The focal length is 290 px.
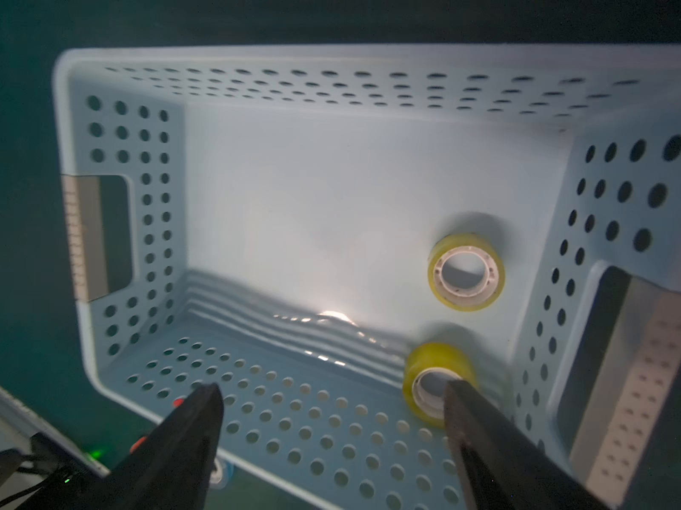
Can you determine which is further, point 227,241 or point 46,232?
point 46,232

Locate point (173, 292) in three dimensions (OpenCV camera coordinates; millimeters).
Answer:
(-147, 30, 243)

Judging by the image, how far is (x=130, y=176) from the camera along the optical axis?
0.624 feet

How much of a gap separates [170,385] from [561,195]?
27.6cm

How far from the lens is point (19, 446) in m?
0.427

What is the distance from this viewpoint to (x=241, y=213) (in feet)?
0.739

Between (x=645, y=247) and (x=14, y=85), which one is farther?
(x=14, y=85)

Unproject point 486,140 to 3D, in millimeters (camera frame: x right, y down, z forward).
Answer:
(84, -62, 168)

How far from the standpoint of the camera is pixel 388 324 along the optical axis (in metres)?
0.211

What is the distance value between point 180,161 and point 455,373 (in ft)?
0.814

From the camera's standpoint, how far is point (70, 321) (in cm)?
32.7

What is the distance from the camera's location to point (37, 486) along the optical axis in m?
0.382

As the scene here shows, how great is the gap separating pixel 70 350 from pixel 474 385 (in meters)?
0.446

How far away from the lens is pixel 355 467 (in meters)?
0.174

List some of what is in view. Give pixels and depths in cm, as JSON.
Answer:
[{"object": "storage box", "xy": [126, 131], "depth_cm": 18.3}]

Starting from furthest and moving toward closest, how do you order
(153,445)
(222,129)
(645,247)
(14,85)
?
(14,85) → (222,129) → (645,247) → (153,445)

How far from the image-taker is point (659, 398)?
0.332 ft

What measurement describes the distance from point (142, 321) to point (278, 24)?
0.230 meters
